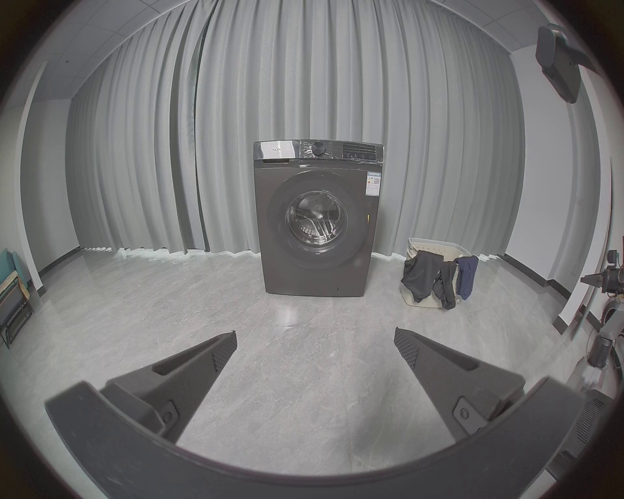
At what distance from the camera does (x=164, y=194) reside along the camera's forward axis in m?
1.13

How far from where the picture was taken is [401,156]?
113.2 centimetres

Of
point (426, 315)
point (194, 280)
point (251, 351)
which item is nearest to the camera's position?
point (251, 351)

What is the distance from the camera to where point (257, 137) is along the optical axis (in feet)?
3.73

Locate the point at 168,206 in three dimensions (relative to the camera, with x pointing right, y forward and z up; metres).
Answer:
(-1.242, 1.172, 0.374)

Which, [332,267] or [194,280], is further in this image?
[194,280]

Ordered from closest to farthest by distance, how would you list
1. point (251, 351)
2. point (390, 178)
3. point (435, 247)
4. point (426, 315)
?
point (251, 351) → point (426, 315) → point (435, 247) → point (390, 178)

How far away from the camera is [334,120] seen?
1.06 metres

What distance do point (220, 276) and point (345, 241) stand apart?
0.94 metres

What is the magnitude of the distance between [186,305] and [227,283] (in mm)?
318

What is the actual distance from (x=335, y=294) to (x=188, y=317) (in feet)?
2.81

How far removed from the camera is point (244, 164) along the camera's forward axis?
3.856 feet

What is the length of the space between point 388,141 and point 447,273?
1.08m

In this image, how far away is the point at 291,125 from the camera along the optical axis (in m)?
1.07

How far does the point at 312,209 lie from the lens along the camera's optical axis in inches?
31.58

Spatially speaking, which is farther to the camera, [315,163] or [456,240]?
[456,240]

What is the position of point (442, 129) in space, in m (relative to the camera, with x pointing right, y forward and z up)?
(1.109, 1.007, 1.011)

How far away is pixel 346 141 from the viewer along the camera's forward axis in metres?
0.65

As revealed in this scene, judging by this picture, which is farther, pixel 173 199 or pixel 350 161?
pixel 173 199

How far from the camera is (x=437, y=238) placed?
1426 mm

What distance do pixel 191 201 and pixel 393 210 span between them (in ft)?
5.70

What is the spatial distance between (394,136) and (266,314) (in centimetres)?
155.6

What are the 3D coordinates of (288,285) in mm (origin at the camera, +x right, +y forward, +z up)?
(-134, 960, -212)
